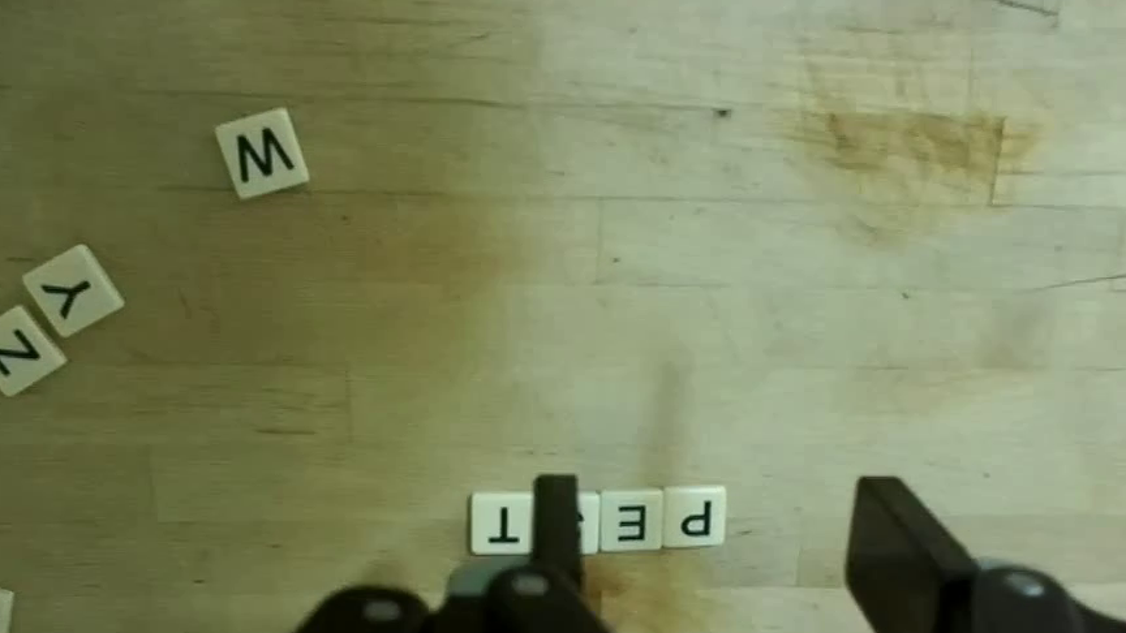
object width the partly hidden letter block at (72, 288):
2 centimetres
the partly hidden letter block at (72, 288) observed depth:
25 centimetres
